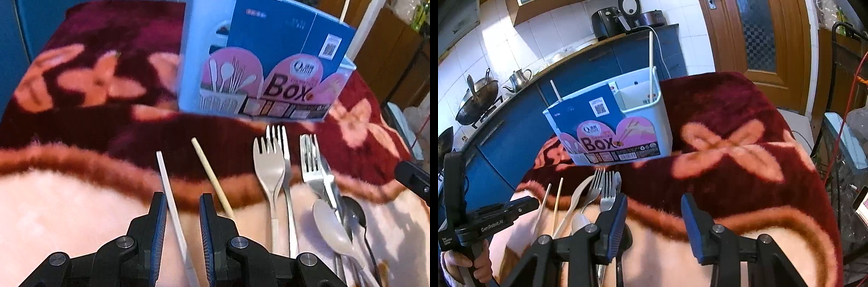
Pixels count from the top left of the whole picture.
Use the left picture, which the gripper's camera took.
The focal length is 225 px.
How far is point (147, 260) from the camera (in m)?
0.072
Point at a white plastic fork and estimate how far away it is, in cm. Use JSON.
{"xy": [268, 169], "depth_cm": 17.1}
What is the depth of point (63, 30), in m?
0.287
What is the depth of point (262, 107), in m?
0.205
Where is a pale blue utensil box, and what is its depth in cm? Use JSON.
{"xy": [262, 56], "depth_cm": 16.2}
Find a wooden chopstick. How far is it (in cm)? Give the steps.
Location: (214, 176)
Endpoints: (193, 137), (234, 222)
Apparent size = sqrt((234 - 193)**2 + (222 - 137)**2) = 94 px
True size ~ 7.2 cm
Distance from the camera = focal length * true size / apparent size = 225 * 7.2 / 94 = 17.2 cm
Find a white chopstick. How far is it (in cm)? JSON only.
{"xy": [175, 219], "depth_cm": 14.5}
